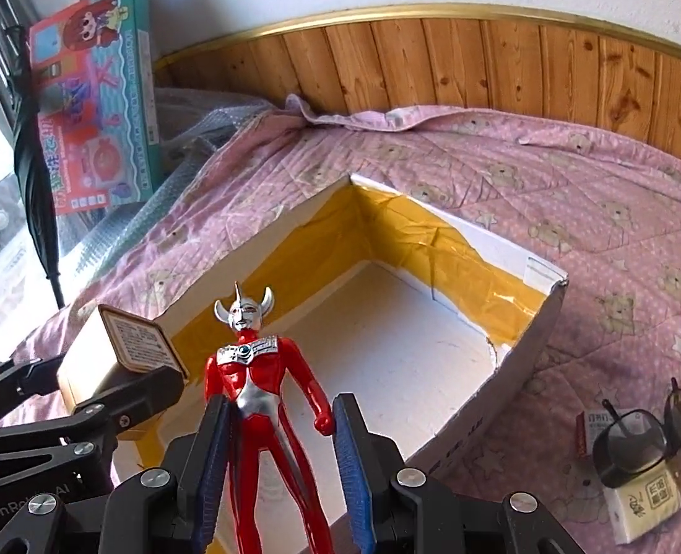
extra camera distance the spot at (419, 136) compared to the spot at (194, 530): 50.9 centimetres
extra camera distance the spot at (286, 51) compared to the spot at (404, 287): 23.3 centimetres
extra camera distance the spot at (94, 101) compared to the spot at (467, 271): 26.1 centimetres
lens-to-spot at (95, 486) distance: 9.3 centimetres
